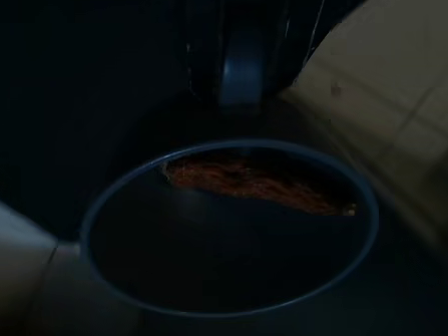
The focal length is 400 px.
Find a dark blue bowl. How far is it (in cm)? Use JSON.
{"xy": [178, 251], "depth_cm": 16.4}
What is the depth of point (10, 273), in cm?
89.5
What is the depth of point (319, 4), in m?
0.07
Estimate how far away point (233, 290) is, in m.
0.16
